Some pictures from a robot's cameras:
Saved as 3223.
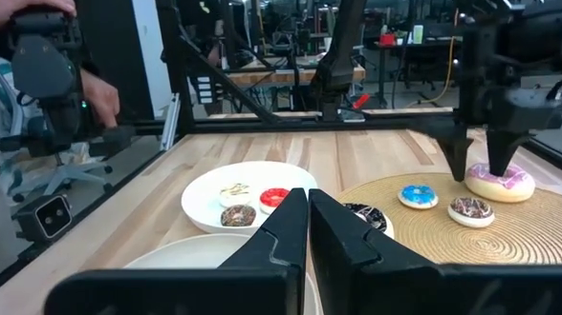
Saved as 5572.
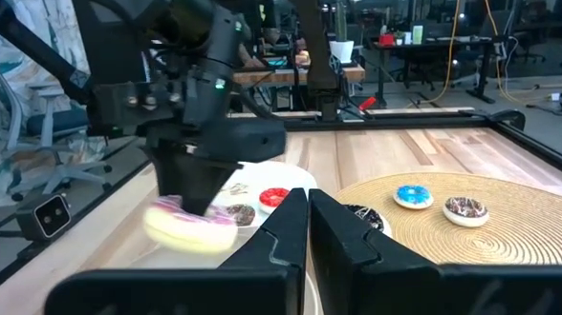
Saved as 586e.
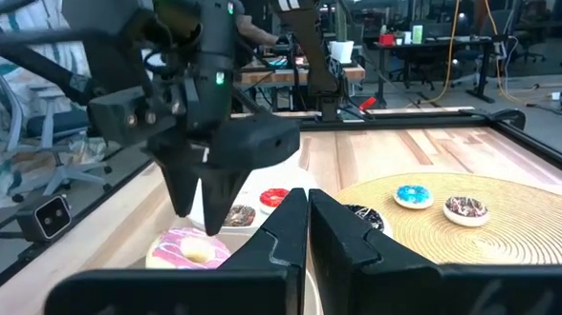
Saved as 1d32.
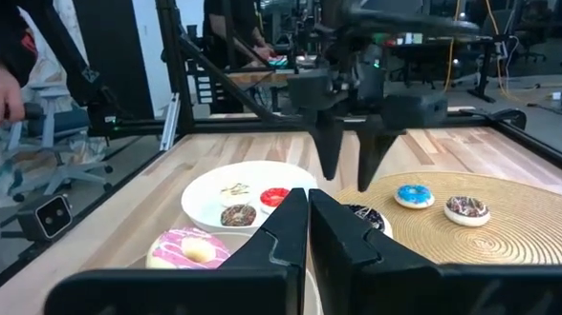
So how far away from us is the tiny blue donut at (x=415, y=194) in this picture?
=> 42.1 centimetres
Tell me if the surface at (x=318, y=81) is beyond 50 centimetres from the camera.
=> nope
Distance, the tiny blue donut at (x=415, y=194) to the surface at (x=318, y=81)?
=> 23.5 centimetres
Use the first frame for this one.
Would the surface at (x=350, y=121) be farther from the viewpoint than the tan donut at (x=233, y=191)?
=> yep
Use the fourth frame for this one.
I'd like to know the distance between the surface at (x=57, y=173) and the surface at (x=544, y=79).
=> 561.9 centimetres
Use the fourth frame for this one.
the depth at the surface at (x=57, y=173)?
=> 232.8 centimetres
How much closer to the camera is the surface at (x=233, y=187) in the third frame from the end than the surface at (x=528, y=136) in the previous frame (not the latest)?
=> 13.0 centimetres
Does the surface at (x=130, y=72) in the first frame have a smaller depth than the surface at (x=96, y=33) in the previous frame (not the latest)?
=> nope
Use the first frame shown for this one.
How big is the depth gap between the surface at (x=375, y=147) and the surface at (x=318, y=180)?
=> 12.3 centimetres
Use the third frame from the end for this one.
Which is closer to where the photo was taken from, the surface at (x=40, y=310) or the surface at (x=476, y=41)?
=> the surface at (x=40, y=310)
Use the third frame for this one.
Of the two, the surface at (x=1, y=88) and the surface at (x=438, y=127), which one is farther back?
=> the surface at (x=1, y=88)
